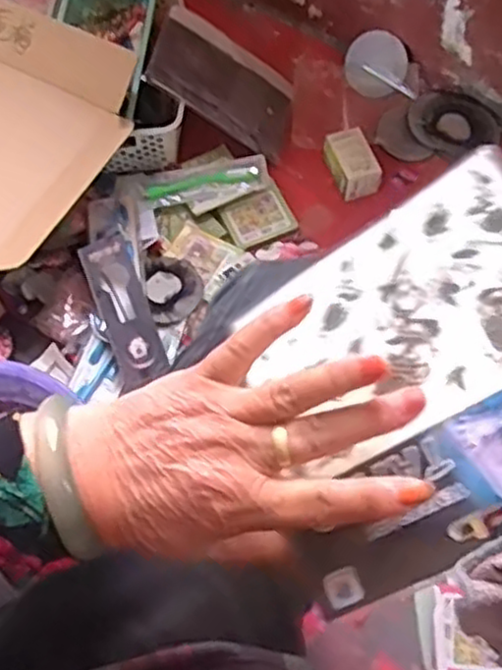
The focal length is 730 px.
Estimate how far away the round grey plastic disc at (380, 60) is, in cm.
107.6
